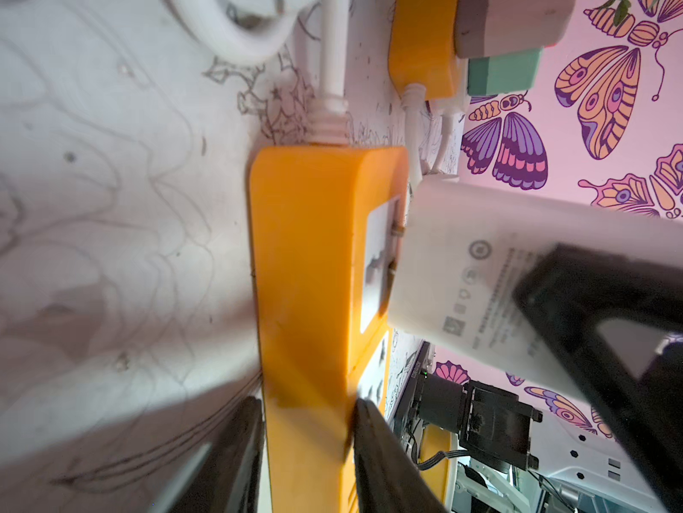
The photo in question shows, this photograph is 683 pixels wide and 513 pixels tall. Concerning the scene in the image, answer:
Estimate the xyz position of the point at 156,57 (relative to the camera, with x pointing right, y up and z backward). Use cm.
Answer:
(-3.3, 3.3, -4.7)

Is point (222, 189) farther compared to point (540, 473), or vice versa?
point (540, 473)

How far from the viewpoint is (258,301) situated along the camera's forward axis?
0.081m

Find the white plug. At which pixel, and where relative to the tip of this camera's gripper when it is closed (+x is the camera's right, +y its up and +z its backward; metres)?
[488, 275], offset (0.048, 0.044, 0.017)

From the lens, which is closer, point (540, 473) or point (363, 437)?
point (363, 437)

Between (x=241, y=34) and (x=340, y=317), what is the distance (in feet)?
0.214

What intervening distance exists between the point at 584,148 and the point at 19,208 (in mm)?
713

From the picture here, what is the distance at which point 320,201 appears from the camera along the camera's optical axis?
0.065 metres

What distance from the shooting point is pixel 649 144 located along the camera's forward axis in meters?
0.519

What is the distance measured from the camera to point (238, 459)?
6.8 cm

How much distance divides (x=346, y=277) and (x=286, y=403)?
0.046 metres

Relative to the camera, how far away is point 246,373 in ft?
0.280

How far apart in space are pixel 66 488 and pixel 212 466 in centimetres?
2.7

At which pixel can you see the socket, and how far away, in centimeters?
(302, 265), 7.2 centimeters

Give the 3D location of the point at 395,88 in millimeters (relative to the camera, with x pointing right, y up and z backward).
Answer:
(29, 89, -165)

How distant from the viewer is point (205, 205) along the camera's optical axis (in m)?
0.062

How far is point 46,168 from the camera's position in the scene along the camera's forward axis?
36mm

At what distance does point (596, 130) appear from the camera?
0.537m
